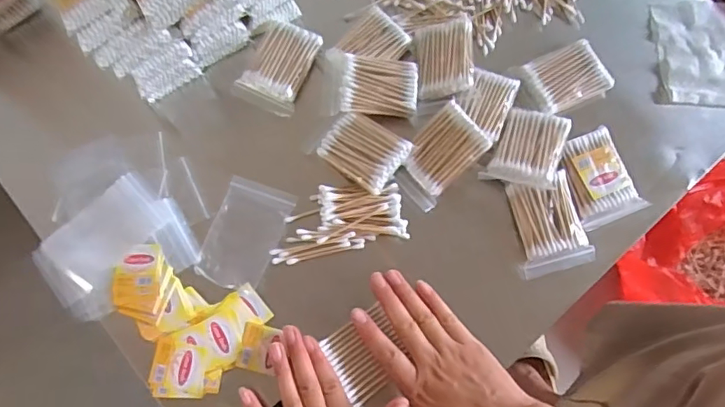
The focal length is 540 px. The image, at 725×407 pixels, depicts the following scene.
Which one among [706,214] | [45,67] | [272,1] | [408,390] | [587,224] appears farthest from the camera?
[706,214]

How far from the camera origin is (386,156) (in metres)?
0.486

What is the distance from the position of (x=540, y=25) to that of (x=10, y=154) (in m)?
0.554

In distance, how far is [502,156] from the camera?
487mm

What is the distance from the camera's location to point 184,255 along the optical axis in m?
0.485

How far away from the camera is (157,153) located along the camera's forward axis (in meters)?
0.519

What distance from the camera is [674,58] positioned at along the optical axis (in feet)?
1.751

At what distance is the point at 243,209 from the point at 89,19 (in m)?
0.197

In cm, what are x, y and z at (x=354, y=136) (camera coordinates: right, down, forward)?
(-0.7, -6.2, 49.7)

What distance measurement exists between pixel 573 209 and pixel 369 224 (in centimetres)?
18.4

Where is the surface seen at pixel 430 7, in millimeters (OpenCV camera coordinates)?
(69, -199, 546)

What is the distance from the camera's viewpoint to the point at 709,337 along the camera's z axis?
1.526 ft

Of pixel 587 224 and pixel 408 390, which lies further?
pixel 587 224

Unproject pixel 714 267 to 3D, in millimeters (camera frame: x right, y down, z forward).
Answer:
(580, 105, 886)

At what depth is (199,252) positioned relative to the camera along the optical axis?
19.10 inches

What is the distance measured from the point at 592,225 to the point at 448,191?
0.137m

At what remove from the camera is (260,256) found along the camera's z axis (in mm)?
487

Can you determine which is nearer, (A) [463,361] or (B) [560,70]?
(A) [463,361]

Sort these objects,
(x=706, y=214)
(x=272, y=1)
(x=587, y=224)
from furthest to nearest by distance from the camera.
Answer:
(x=706, y=214), (x=272, y=1), (x=587, y=224)

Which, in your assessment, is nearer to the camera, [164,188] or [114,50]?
[114,50]

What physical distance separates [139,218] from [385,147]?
0.233m

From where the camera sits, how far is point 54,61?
0.618 metres

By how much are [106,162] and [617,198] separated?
0.477 m
